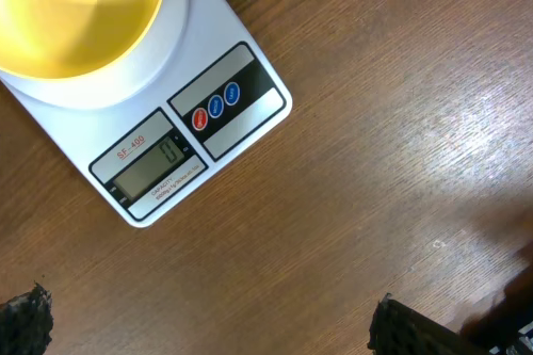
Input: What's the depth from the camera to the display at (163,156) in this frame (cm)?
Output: 25.0 centimeters
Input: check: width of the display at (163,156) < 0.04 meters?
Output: Yes
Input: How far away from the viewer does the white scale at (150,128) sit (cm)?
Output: 24.4 centimeters
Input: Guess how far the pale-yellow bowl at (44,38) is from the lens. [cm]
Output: 21.2 centimeters
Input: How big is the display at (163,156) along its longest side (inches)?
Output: 2.0 inches
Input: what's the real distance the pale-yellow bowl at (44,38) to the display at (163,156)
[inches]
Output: 4.1 inches
